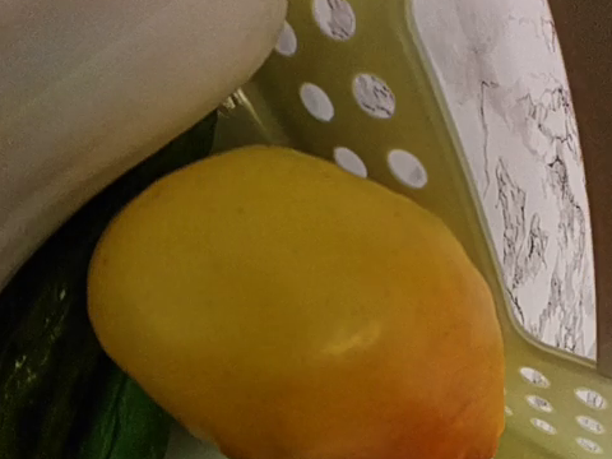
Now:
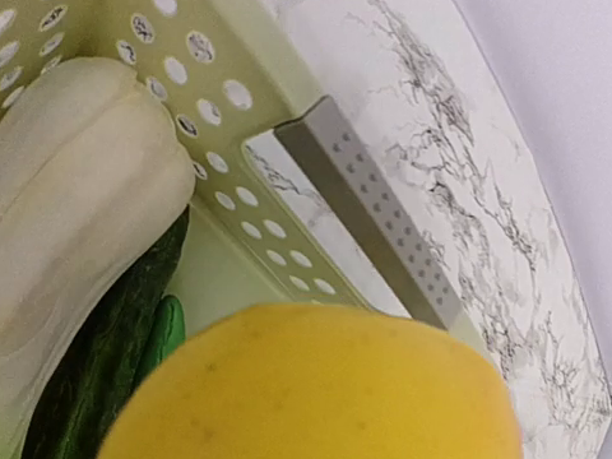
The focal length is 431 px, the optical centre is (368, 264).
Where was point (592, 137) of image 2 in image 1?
out of view
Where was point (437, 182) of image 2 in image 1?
[556, 158]
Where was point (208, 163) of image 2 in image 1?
[310, 22]
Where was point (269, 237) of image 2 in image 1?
[387, 187]
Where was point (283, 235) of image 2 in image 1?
[423, 188]
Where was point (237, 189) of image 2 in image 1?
[359, 83]
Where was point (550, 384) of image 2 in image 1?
hidden
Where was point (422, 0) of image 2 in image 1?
out of view
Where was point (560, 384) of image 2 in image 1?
hidden
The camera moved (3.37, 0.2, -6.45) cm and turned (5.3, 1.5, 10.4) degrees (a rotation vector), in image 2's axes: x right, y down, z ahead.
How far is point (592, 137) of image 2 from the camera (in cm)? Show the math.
In image 1: out of view, so can't triangulate
Depth ≈ 32.6 cm
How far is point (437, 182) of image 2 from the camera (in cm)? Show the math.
In image 1: (556, 158)
Lens distortion: too large to triangulate
Depth ≈ 26.1 cm
